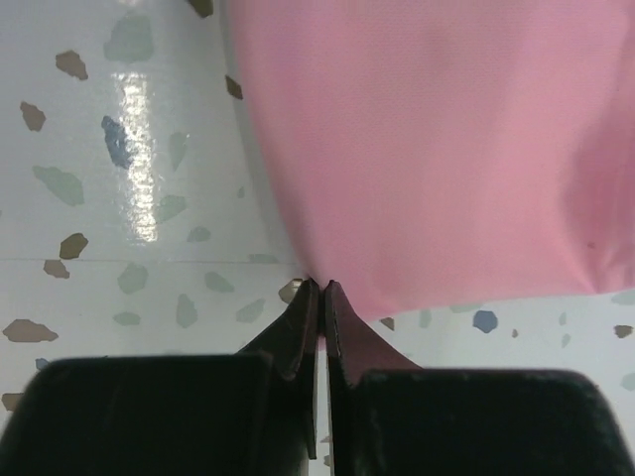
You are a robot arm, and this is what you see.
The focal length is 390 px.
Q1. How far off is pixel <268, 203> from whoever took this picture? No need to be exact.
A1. Around 17 centimeters.

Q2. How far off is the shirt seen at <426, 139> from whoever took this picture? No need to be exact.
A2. Around 16 centimeters.

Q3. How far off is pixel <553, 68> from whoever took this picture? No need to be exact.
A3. Around 15 centimeters.

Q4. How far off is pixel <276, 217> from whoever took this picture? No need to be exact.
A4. Around 17 centimeters.

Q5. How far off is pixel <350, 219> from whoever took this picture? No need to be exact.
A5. Around 17 centimeters.

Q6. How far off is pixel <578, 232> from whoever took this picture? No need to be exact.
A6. Around 18 centimeters.

